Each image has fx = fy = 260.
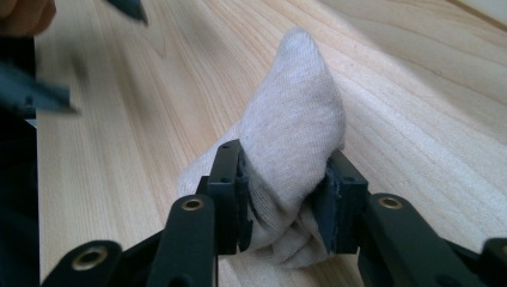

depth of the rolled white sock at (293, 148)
Around 0.079 metres.
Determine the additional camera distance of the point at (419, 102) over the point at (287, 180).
Around 0.036 metres.
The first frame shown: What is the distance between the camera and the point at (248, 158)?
Around 0.088 metres.
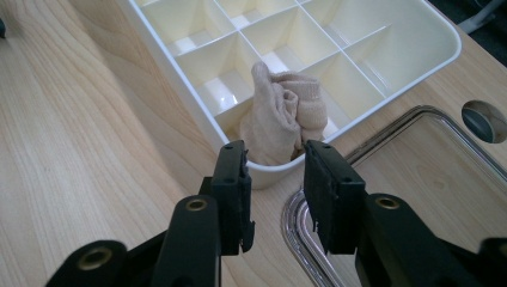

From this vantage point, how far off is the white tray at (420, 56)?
Around 0.219 metres.
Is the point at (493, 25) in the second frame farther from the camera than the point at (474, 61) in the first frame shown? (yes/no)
Yes.
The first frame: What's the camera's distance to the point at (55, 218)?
Around 0.165 metres.
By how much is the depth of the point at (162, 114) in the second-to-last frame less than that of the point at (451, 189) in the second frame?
0.058 metres.
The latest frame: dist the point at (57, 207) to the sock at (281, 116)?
Around 0.175 metres.
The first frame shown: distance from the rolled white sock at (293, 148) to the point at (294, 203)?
Around 0.017 metres.
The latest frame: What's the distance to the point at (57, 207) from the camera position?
Around 0.189 metres.
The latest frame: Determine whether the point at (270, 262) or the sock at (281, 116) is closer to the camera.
The sock at (281, 116).
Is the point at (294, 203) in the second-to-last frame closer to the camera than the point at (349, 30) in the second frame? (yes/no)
Yes.
